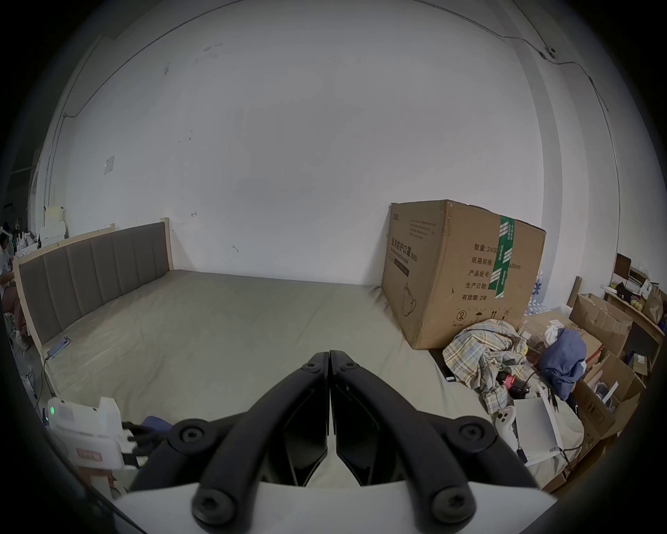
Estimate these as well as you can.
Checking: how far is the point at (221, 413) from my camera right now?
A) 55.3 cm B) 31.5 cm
B)

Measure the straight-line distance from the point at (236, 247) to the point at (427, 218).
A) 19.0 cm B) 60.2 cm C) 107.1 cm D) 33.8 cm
C)

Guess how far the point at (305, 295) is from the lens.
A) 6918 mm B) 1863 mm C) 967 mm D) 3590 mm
C)

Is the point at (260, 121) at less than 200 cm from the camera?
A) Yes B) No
A)

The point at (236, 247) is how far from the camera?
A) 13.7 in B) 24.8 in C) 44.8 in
C)

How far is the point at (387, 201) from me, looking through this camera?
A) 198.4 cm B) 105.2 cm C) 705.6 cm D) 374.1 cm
B)

